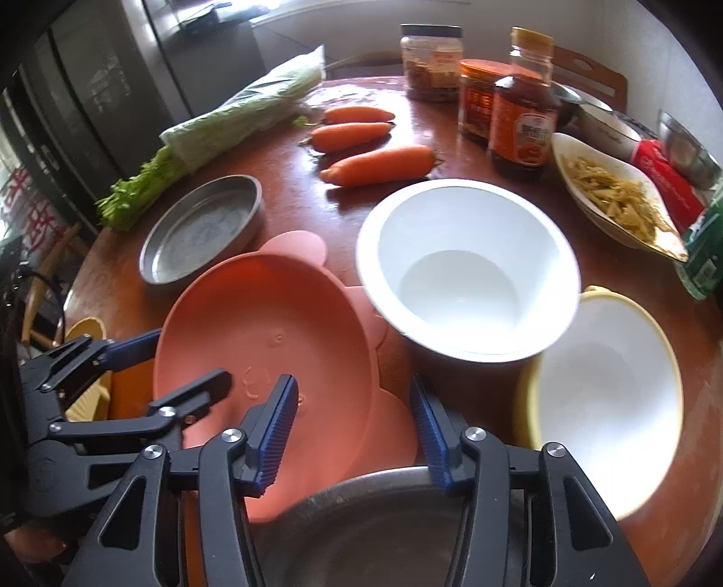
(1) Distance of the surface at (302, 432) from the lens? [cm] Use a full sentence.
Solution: In this image, the depth of the surface at (302, 432) is roughly 13.6 cm.
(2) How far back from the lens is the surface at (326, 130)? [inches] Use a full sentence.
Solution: The camera is separated from the surface at (326, 130) by 9.8 in.
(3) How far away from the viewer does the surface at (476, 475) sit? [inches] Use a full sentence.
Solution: Along the camera's viewing axis, the surface at (476, 475) is 2.4 in out.
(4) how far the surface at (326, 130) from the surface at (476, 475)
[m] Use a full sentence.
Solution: Taking depth into account, the surface at (326, 130) and the surface at (476, 475) are 0.307 m apart.
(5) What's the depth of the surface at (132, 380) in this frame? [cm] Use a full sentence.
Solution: From where the picture was taken, the surface at (132, 380) is about 17.1 cm away.
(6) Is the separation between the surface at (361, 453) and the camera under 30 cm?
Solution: yes
